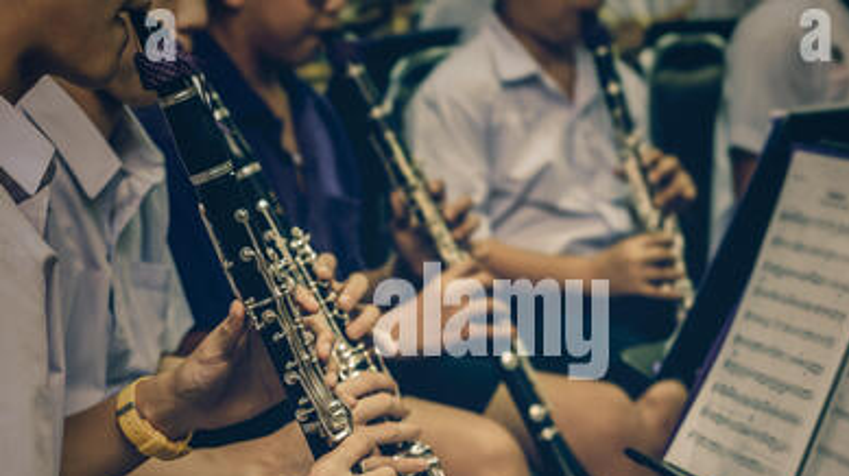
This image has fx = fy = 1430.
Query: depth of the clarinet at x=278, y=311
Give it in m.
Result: 1.046 m.
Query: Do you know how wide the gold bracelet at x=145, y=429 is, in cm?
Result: 2.1 cm.
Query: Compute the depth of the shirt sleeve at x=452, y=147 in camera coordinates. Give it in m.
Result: 1.705 m.
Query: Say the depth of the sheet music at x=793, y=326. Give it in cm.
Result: 110.7 cm.
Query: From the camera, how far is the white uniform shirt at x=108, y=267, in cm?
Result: 112.2 cm.
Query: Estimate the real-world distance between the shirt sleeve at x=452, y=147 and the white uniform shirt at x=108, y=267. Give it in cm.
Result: 66.1 cm.
